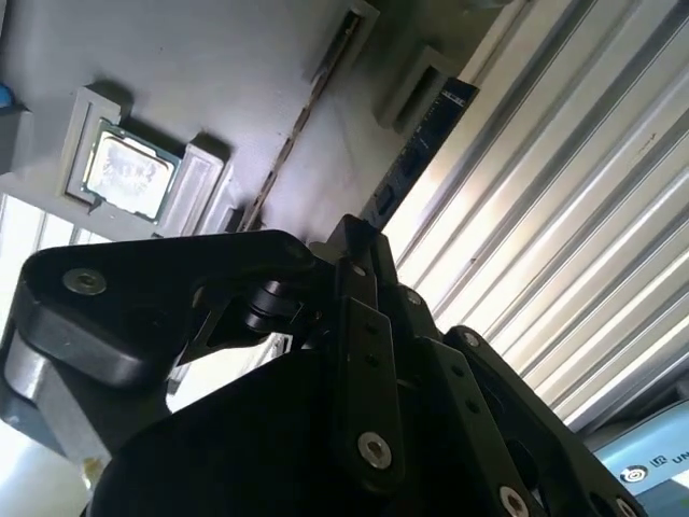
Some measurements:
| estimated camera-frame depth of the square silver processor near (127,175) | 19.1 cm. |
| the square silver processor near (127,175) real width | 3.5 cm. |
